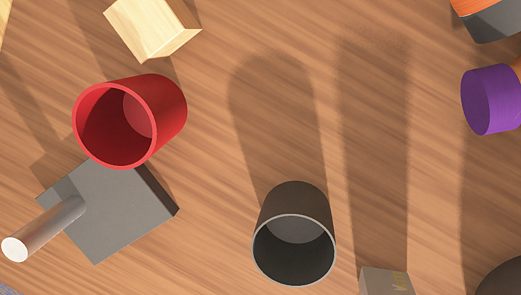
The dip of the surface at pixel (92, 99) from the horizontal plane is 89 degrees.
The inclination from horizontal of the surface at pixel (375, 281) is 90 degrees.
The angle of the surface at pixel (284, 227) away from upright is 90 degrees.
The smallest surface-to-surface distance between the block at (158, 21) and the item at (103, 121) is 8 mm.
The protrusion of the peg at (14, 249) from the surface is 52 mm.
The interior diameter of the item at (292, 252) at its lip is 43 mm.
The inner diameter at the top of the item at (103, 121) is 40 mm.
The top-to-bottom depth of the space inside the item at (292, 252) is 40 mm.
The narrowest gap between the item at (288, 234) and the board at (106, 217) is 56 mm.
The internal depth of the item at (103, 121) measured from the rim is 45 mm.
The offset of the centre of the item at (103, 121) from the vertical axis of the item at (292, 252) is 111 mm.
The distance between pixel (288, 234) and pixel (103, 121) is 132 mm.
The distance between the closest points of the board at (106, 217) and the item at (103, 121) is 10 mm.
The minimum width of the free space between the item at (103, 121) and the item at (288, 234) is 66 mm.
